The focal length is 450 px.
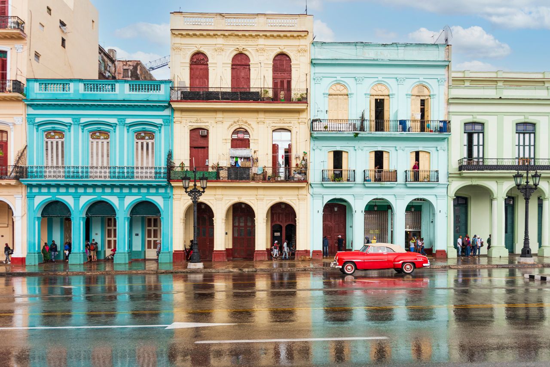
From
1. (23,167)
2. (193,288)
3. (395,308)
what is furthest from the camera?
(23,167)

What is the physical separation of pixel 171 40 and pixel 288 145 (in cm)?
969

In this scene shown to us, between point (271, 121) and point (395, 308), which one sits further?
point (271, 121)

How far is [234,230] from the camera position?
29.2 metres

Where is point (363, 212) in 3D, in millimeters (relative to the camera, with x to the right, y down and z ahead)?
(5567, 1856, 28281)

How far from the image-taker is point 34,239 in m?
26.3

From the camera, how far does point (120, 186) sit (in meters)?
26.7

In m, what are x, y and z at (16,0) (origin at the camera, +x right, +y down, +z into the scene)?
(-15.22, -10.75, 26.38)

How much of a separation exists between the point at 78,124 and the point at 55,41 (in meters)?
6.91

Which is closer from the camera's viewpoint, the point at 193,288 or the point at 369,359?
the point at 369,359

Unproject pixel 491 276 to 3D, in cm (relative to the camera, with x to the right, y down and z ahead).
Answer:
(978, 420, 2023)

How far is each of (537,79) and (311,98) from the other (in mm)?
14853

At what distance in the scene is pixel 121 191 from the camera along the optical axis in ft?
87.9

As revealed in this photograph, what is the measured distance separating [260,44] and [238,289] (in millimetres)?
16679

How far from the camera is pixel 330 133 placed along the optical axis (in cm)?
2762

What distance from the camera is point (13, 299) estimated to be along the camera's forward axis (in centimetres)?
1529

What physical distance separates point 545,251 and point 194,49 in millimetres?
25609

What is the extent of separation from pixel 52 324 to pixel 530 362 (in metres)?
11.1

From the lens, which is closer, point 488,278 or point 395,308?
point 395,308

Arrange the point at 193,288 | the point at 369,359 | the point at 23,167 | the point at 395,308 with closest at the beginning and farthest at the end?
the point at 369,359 → the point at 395,308 → the point at 193,288 → the point at 23,167

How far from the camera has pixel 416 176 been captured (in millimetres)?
28328

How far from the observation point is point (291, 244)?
2917cm

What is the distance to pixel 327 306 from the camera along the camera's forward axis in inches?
530
